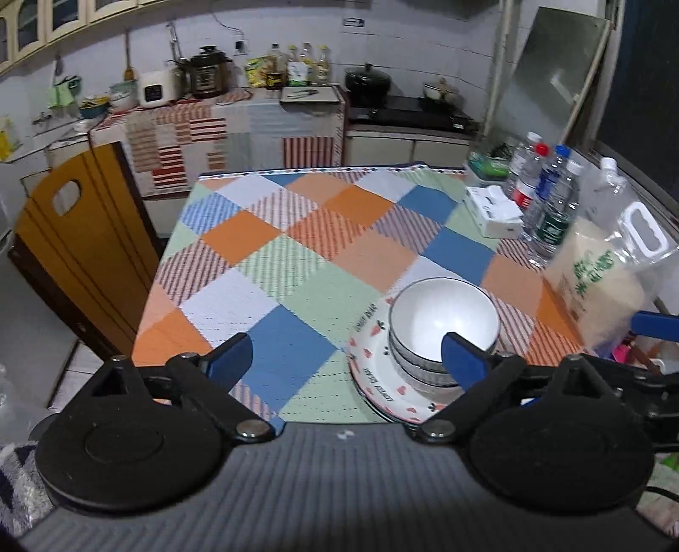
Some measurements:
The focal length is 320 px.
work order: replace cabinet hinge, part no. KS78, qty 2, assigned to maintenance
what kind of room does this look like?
it looks like a home kitchen with a counter and a stove along the back.
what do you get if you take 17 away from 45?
45 minus 17 is 28.
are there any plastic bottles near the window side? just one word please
yes
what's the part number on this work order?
part no. KS78
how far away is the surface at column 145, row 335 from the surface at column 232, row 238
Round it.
The straight-line distance between the surface at column 232, row 238 and the surface at column 145, row 335 is 25 cm.
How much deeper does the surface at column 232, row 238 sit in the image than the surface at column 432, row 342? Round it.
Seen from the camera, the surface at column 232, row 238 lies further off than the surface at column 432, row 342 by about 27 cm.
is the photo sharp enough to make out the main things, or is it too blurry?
it's a little soft, but the main things are easy to make out.
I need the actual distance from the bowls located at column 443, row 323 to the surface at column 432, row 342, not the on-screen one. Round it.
The vector from the bowls located at column 443, row 323 to the surface at column 432, row 342 has a length of 3 cm.
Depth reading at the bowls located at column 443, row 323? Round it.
The z-distance from the camera to the bowls located at column 443, row 323 is 33 cm.
